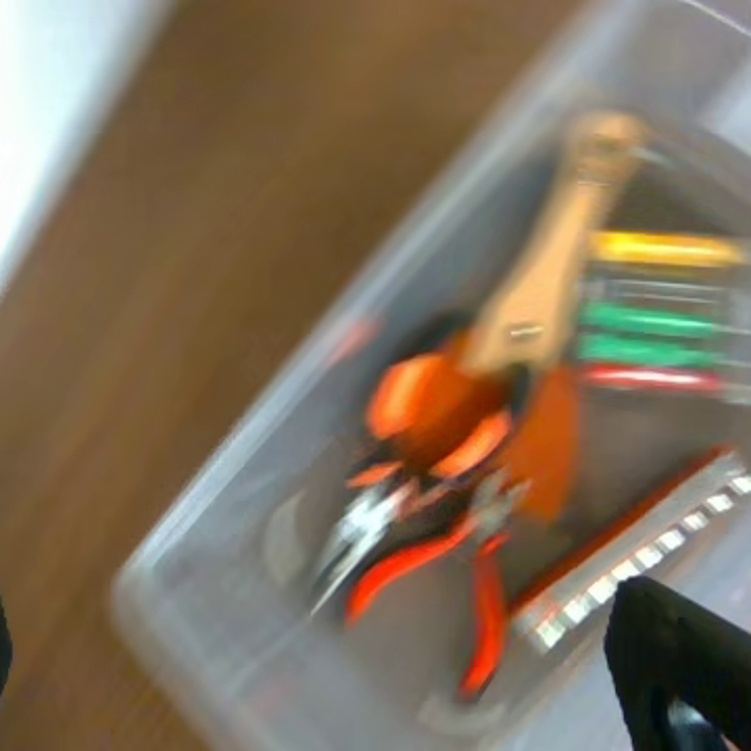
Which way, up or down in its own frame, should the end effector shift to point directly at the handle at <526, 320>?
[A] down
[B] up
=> [A] down
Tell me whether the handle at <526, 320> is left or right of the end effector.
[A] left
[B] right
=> [B] right
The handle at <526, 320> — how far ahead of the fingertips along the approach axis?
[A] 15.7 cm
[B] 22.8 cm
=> [B] 22.8 cm
